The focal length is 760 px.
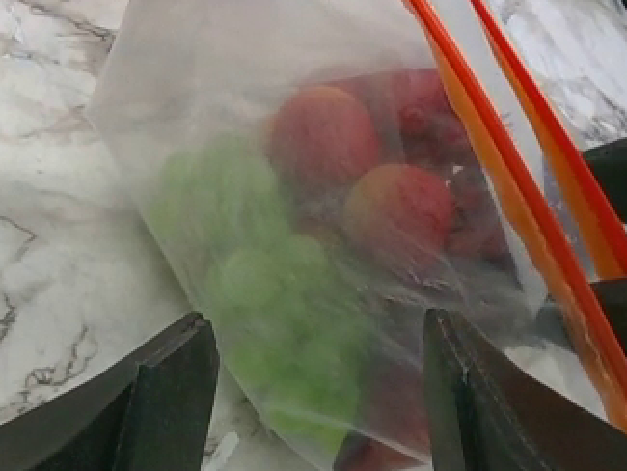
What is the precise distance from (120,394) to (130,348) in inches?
6.71

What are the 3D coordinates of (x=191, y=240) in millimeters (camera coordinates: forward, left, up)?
(259, 41, -2)

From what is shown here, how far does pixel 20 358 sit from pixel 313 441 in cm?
9.8

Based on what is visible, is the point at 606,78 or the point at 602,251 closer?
the point at 602,251

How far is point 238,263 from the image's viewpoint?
0.243 meters

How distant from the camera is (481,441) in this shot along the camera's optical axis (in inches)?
3.55

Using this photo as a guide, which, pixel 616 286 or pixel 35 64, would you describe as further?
pixel 35 64

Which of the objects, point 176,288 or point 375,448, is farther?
point 176,288

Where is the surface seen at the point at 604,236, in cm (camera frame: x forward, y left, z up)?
(13.8, -5.4, 0.0)

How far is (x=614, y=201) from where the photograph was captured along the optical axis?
182 millimetres

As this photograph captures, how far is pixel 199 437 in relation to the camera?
0.133 metres

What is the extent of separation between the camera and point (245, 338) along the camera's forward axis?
0.841 ft

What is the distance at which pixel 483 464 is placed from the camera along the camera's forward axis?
0.290 feet

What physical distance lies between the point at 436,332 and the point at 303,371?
0.374ft

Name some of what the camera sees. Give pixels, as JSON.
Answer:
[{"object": "zip-top bag", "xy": [251, 49]}, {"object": "fake food", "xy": [328, 203]}]

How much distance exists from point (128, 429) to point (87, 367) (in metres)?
0.170

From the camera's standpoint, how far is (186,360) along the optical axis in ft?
0.401

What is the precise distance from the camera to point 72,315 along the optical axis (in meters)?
0.256
